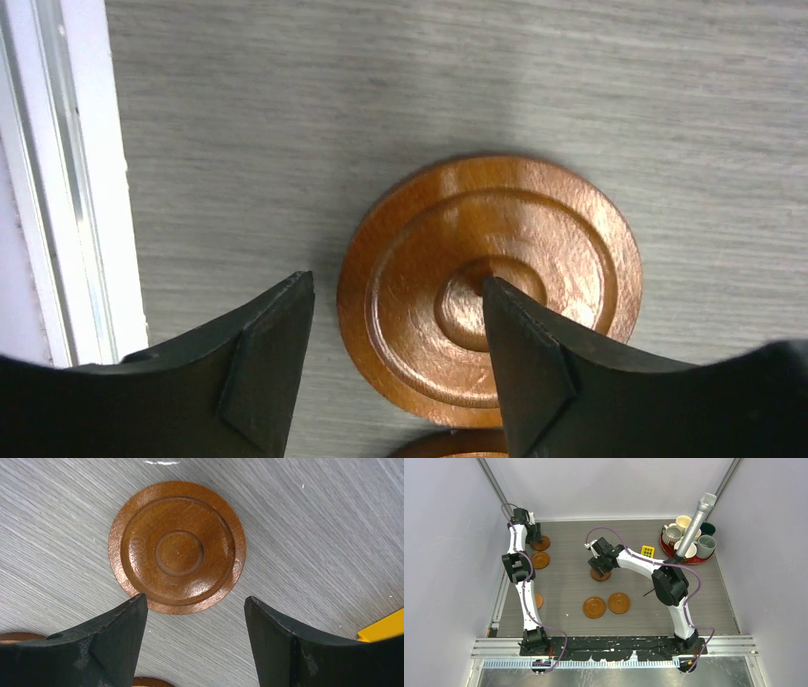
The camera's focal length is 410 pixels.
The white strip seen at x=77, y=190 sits 14 cm from the camera.
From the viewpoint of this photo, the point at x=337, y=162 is 14 cm away.
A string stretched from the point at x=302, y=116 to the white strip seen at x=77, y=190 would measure 9 cm.
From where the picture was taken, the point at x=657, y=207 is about 15 cm away.
